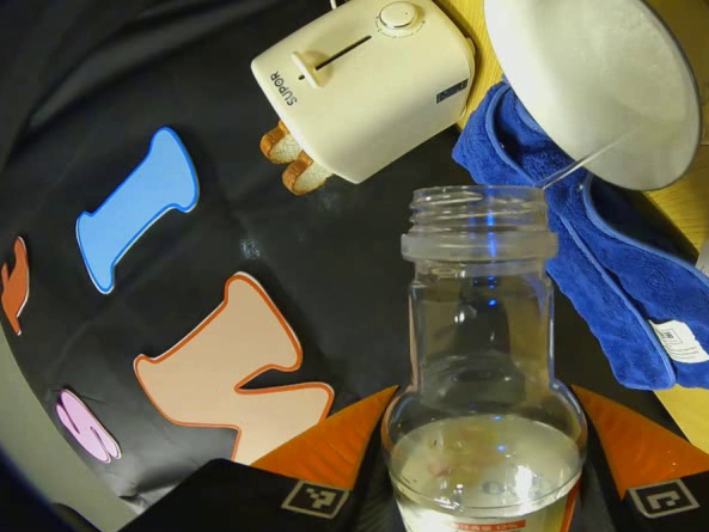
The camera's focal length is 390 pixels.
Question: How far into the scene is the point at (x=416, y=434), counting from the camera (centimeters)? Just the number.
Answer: 10.0

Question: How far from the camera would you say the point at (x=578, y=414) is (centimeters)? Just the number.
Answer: 9.2

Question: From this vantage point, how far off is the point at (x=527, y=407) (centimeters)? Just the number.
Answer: 9.1

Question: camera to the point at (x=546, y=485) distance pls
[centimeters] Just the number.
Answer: 7.9

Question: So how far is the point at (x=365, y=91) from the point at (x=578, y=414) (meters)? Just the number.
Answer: 0.289

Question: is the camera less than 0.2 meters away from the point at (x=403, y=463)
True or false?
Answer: true

